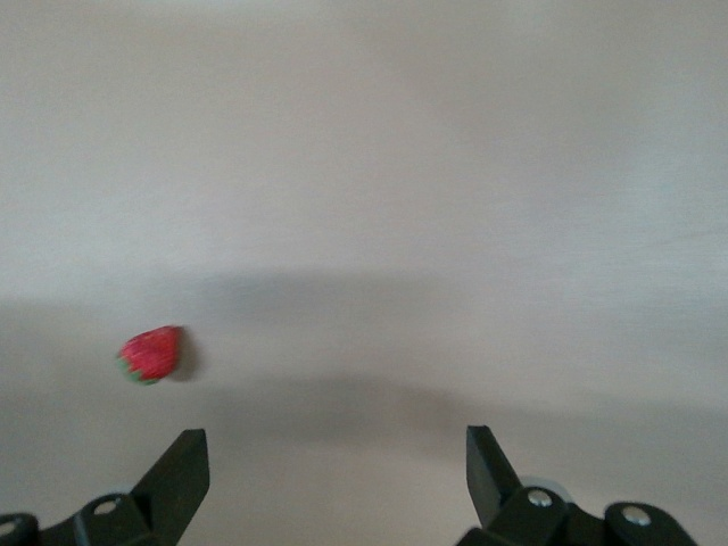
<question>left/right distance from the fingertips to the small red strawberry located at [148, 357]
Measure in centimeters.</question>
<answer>The arm's lateral step to align the jaws with the small red strawberry located at [148, 357] is 12.2 cm to the left.</answer>
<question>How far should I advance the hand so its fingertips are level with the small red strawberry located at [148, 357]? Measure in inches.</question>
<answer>Along where the gripper points, the separation between its tips and the small red strawberry located at [148, 357] is 4.2 in.</answer>
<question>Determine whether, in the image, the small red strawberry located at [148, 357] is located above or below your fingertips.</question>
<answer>The small red strawberry located at [148, 357] appears above the fingertips in the image.</answer>
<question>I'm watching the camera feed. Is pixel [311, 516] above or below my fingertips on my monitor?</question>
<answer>In the shot, pixel [311, 516] is below the fingertips.</answer>
